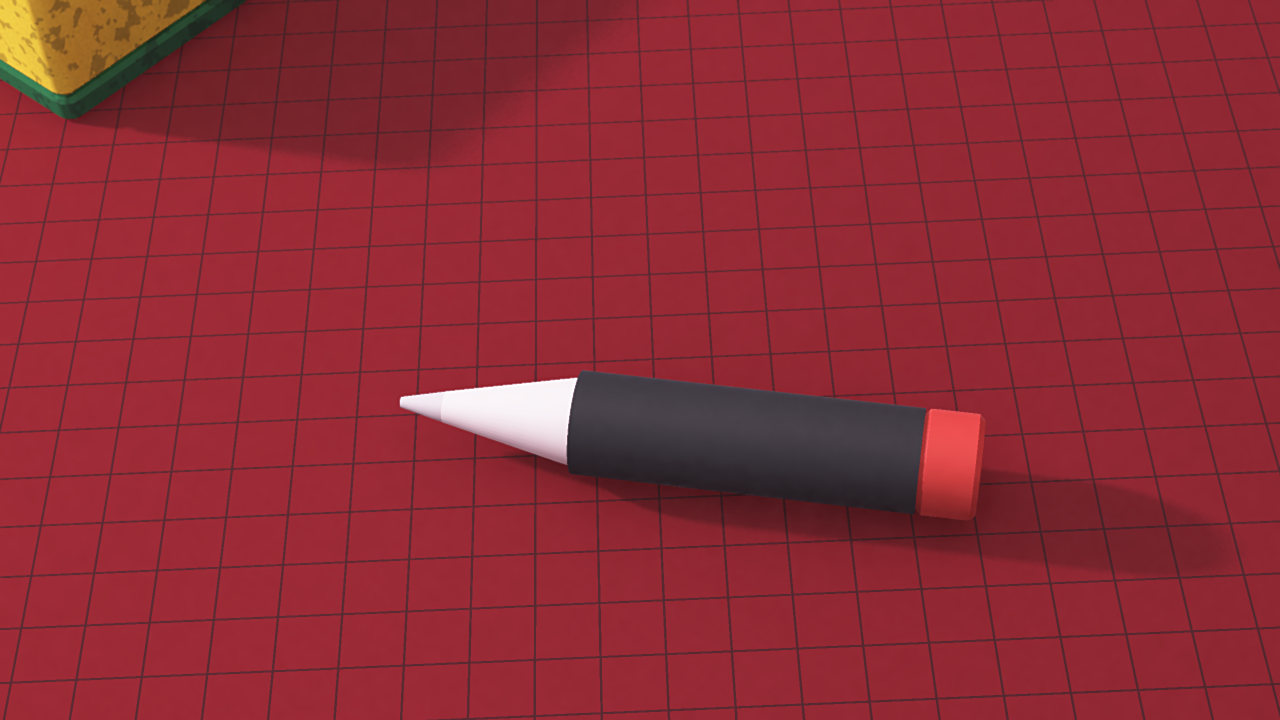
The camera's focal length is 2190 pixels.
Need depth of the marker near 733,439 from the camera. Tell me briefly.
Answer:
About 37.8 cm from the camera.
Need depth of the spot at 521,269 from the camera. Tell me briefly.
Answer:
About 42.9 cm from the camera.
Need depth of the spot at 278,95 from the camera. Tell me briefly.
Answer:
About 46.6 cm from the camera.
